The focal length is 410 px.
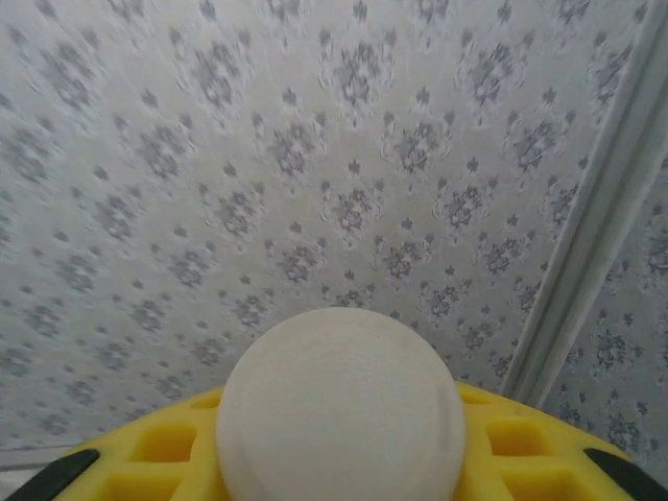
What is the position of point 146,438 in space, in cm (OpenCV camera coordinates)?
(-3.3, 3.2, 7.0)

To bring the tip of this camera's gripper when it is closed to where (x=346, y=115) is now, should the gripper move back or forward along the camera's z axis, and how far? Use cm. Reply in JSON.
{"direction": "forward", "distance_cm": 26.5}

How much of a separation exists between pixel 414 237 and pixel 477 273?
3.88 inches

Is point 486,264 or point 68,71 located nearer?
point 68,71

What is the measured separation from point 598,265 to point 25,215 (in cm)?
58.2

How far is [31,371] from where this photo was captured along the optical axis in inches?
19.70

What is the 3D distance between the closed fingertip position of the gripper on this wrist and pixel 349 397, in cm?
2.9

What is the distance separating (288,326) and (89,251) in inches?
16.27

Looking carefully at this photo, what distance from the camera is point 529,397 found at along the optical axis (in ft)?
1.87

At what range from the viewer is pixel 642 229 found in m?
0.39

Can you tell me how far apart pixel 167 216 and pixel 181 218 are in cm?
1.3

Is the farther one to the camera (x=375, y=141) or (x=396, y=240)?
(x=396, y=240)

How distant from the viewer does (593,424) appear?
1.536 ft

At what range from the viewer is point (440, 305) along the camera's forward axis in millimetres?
499

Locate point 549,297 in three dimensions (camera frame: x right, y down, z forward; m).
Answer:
(0.258, 0.057, 0.489)

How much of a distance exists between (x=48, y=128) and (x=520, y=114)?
414mm

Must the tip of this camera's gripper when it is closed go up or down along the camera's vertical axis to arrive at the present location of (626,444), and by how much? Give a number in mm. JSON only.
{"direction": "down", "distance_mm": 166}

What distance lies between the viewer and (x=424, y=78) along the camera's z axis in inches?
13.63

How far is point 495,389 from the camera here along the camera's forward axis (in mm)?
608

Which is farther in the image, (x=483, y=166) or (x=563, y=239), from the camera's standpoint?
(x=563, y=239)

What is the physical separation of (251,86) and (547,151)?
11.26 inches

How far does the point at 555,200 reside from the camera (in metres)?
0.43

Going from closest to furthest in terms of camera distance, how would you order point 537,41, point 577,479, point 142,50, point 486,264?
point 577,479, point 142,50, point 537,41, point 486,264

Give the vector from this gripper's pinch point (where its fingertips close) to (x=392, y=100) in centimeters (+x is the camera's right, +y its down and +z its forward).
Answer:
(4.9, -16.7, 26.1)

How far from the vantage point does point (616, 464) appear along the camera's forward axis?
62mm

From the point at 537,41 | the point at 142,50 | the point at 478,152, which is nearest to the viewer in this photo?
the point at 142,50

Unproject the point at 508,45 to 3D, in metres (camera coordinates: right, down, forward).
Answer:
(0.145, -0.172, 0.337)
